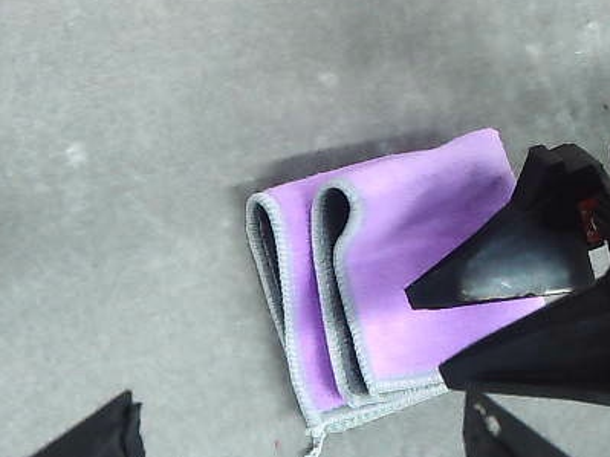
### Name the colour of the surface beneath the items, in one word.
Grey

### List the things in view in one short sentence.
A purple cloth with grey edging lies on a grey surface, with black gripper fingers at the right and dark parts along the bottom edge.

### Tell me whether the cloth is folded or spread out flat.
The cloth is folded over on itself.

### In this picture, how far from the camera is point (269, 165)? A rough figure will do. Tell me briefly.
Roughly 0.33m from the viewpoint.

### i need the depth for point (185, 363)
A rough figure will do. Tell me briefly.
Somewhere near 0.30m.

### distance from camera to the folded cloth at (396, 240)? A rough figure will do. Answer in a sentence.
The depth is 0.32m.

